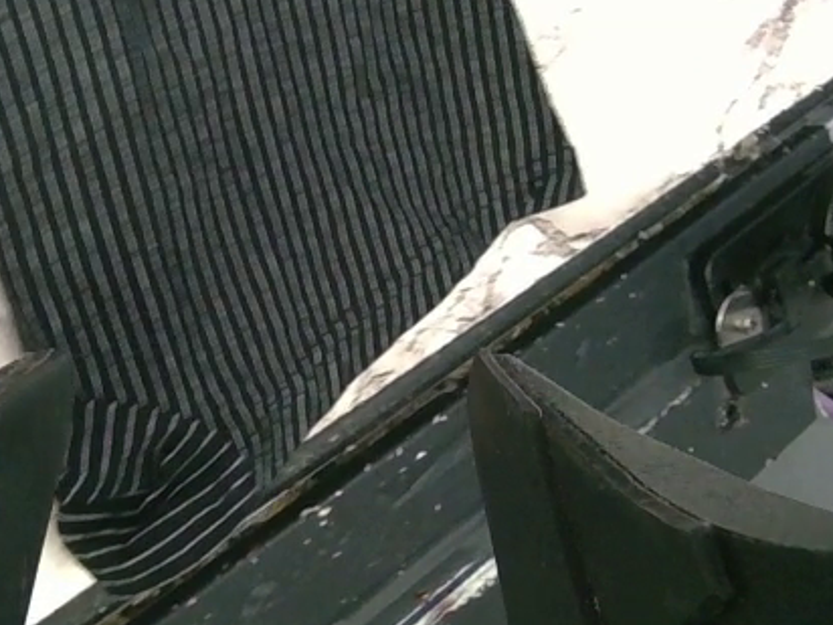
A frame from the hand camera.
the striped cloth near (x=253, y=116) distance (gripper tips): 0.103 metres
